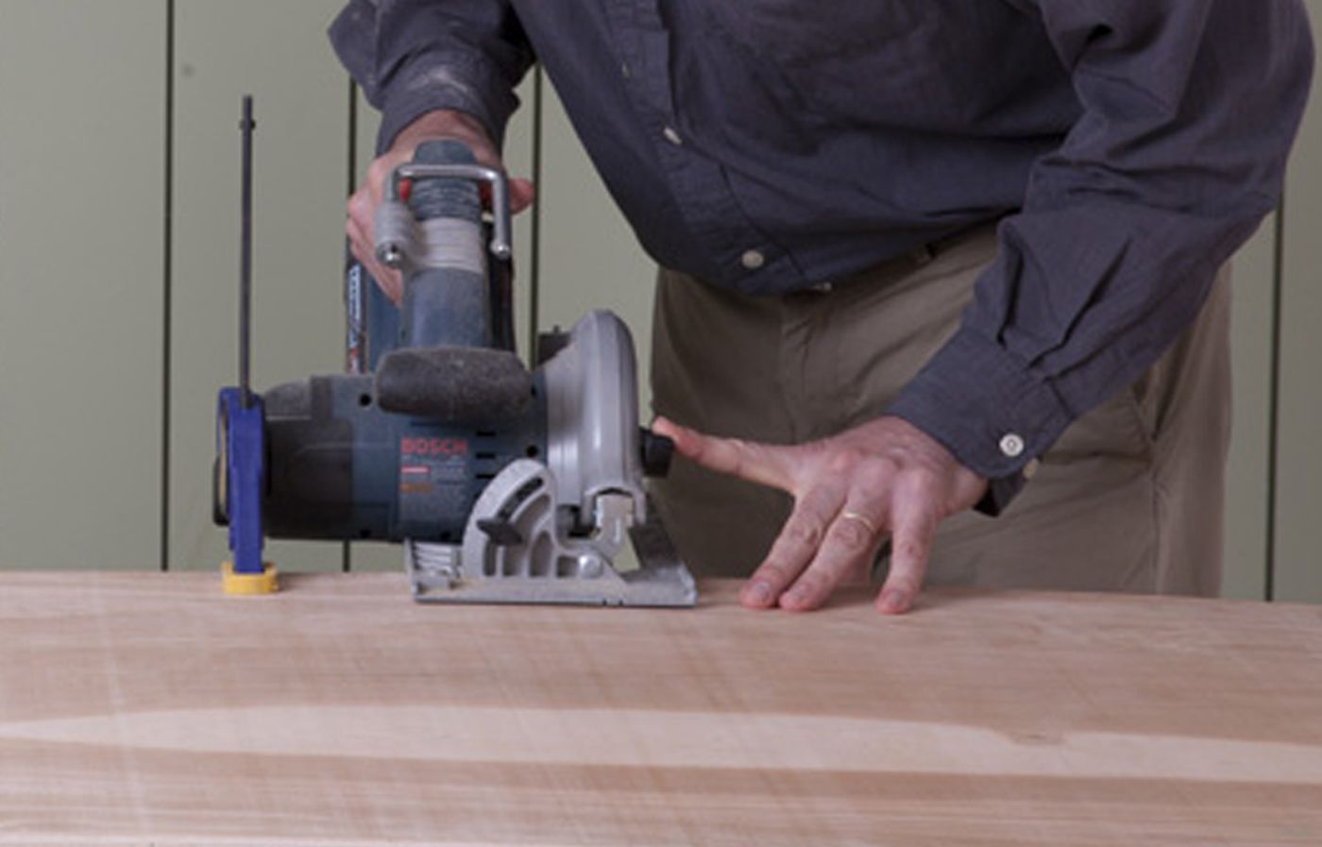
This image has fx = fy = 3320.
the shirt cuff at [985, 413] width (metres) = 0.10
camera depth of the blue clamp at [242, 476] (metres) = 1.97
the bosch circular saw at [458, 427] or the khaki pants at [866, 358] farther away = khaki pants
